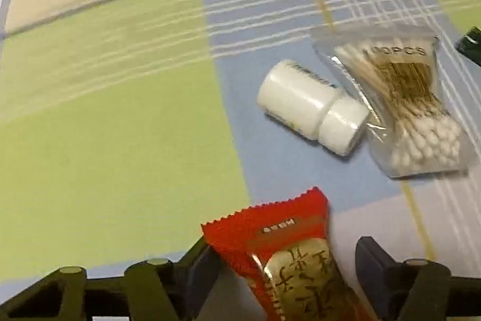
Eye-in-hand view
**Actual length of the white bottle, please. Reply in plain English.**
I make the white bottle about 4.8 centimetres.

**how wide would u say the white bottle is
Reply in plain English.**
About 2.6 centimetres across.

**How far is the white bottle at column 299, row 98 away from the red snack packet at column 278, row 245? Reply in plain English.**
About 6.6 centimetres, straight-line.

